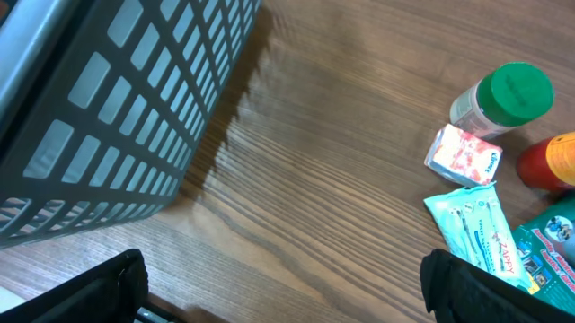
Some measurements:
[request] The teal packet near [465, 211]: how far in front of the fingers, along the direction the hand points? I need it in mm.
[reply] 200mm in the pointing direction.
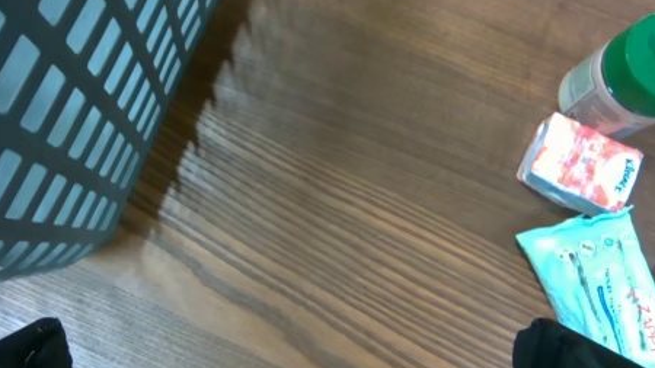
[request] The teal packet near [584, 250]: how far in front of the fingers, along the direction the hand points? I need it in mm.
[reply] 203mm in the pointing direction.
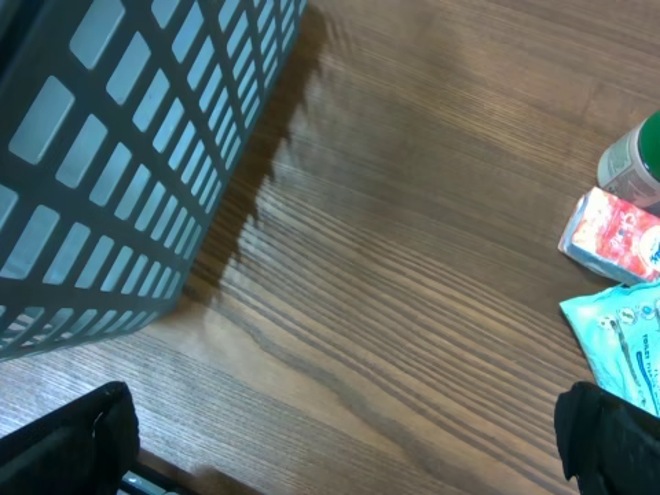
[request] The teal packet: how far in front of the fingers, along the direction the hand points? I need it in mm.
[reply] 203mm in the pointing direction.
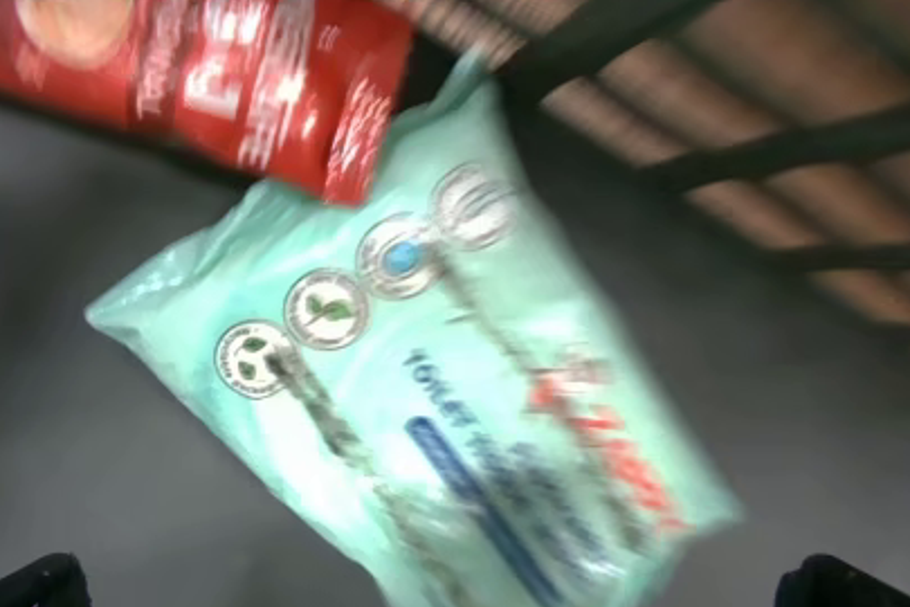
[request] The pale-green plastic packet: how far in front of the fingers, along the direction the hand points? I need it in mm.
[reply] 46mm in the pointing direction.
